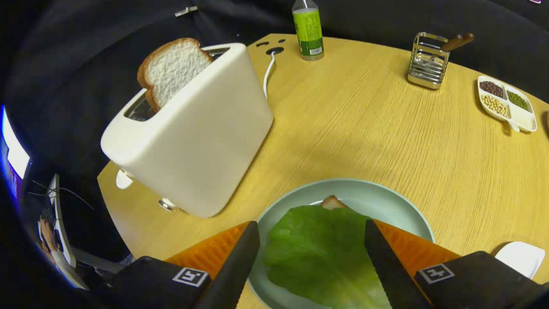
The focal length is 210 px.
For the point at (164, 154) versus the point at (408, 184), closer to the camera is the point at (164, 154).
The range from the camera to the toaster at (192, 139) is 205 millimeters.
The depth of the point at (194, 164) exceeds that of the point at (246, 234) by 83 millimeters.
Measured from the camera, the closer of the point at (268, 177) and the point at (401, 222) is the point at (401, 222).
